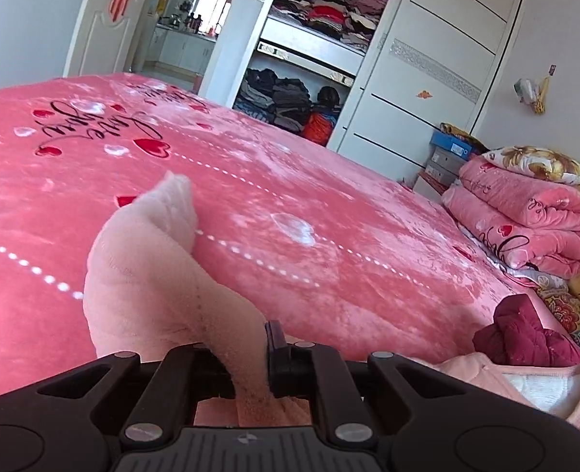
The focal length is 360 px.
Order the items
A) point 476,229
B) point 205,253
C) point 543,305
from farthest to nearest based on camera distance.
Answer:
point 476,229 > point 543,305 > point 205,253

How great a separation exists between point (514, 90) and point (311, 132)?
1433 millimetres

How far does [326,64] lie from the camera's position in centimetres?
217.0

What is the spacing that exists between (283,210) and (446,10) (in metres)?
2.217

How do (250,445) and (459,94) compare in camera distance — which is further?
(459,94)

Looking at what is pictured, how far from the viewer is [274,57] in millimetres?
2310

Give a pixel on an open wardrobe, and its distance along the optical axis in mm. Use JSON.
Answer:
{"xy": [310, 33], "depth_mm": 2080}

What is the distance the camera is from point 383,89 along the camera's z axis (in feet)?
7.119

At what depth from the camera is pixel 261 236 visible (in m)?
0.507

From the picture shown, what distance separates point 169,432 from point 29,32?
2.207 metres

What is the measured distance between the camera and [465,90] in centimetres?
212.8

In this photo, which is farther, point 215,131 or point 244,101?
point 244,101

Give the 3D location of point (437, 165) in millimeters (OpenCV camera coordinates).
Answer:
(947, -446, 2126)

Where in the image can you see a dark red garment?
(521, 336)

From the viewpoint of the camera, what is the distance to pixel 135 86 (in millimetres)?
1054

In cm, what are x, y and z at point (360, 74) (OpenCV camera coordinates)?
(47.6, -104.4, 213.8)

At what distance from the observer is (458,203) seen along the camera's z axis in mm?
1301

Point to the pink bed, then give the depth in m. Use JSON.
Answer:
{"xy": [319, 235], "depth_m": 0.591}

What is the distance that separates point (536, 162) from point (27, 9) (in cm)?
241.0

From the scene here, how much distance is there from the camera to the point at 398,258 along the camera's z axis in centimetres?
65.9
